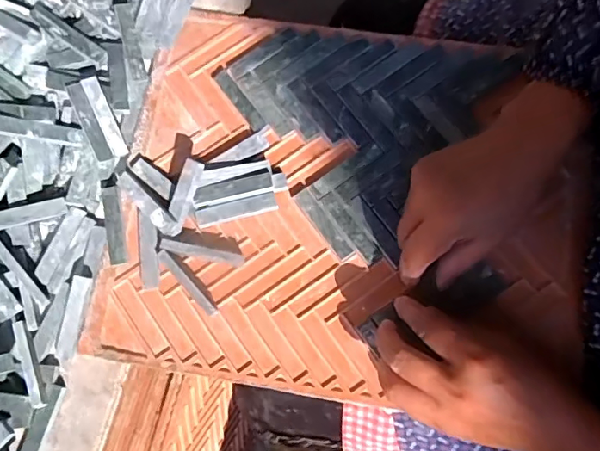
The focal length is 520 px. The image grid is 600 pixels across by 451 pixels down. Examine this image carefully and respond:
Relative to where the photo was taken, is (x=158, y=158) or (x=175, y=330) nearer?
(x=175, y=330)

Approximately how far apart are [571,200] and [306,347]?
0.23m

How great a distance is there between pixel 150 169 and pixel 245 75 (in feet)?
0.36

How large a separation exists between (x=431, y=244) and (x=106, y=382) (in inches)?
10.02

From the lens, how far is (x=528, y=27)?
0.45 metres

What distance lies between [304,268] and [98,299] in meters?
0.16

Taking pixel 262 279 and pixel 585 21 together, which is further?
pixel 262 279

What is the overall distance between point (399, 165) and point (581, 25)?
0.14 meters

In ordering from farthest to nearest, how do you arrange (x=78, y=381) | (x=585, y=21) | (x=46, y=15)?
(x=46, y=15) → (x=78, y=381) → (x=585, y=21)

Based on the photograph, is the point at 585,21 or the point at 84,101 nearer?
the point at 585,21

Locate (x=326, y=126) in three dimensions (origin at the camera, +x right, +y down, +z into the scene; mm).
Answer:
(21, -77, 414)

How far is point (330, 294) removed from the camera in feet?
1.27

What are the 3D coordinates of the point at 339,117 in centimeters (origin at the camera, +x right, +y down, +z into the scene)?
(3.1, -8.4, 41.5)

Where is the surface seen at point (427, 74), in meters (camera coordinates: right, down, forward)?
(0.101, -0.120, 0.426)

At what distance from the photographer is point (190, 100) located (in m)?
0.43

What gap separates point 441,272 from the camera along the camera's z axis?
0.36 meters

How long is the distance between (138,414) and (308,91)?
368 mm

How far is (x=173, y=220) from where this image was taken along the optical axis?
387 millimetres

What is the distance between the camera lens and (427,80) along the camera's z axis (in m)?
0.42

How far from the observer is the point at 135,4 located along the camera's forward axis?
16.94 inches

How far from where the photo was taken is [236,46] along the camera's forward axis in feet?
1.46

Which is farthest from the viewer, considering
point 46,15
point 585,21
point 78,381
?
point 46,15

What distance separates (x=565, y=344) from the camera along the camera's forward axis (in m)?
0.37
